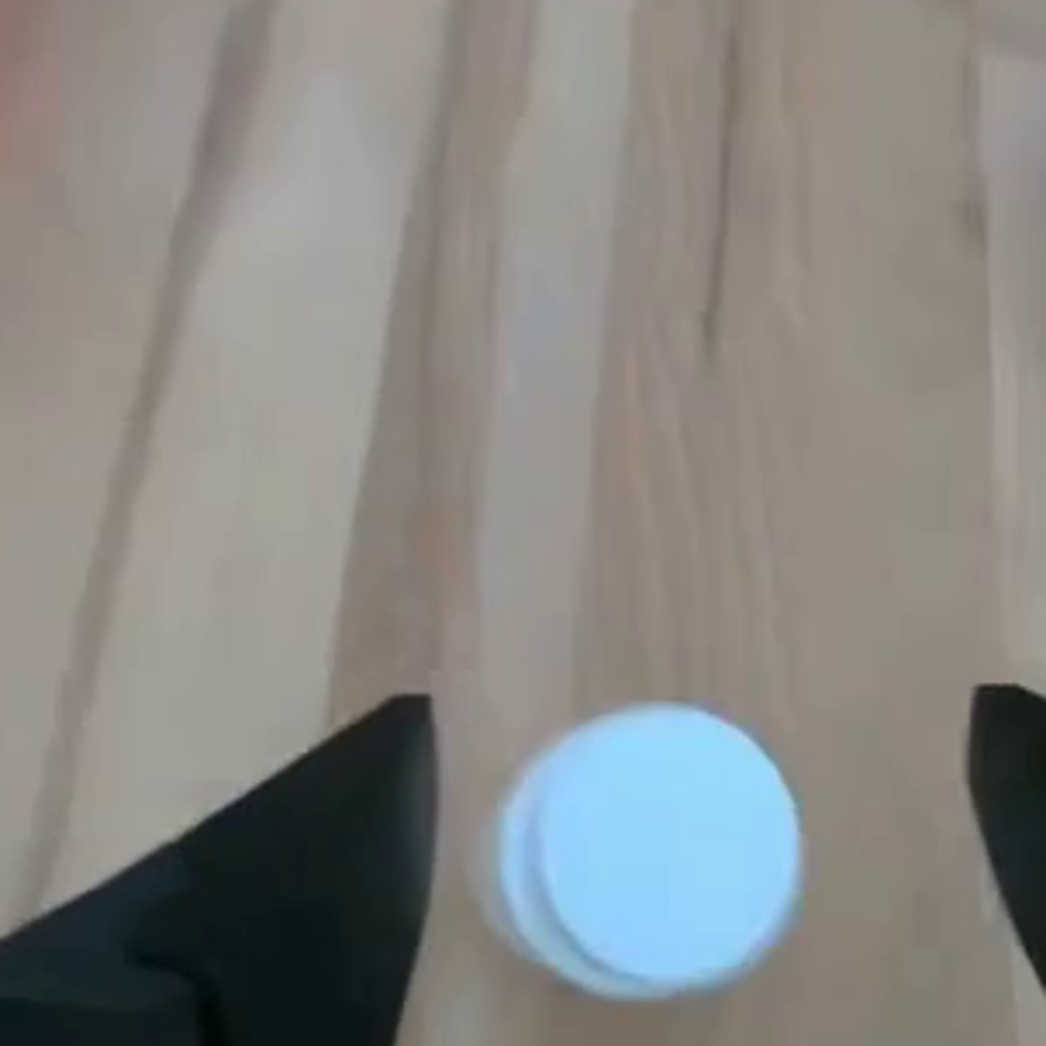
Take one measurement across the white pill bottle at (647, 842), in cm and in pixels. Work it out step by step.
Real size ≈ 4.1 cm
Endpoints: (647, 705), (647, 999)
Size in the image = 999 - 705 = 294 px
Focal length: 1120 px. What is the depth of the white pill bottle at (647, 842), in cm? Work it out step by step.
Depth = focal length × real size / size in the image = 1120 × 4.1 / 294 = 15.6 cm
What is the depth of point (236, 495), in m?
0.227
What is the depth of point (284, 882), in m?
0.069
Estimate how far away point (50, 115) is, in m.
0.243
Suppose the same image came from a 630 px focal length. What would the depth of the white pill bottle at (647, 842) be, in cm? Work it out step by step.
Depth = focal length × real size / size in the image = 630 × 4.1 / 294 = 8.8 cm
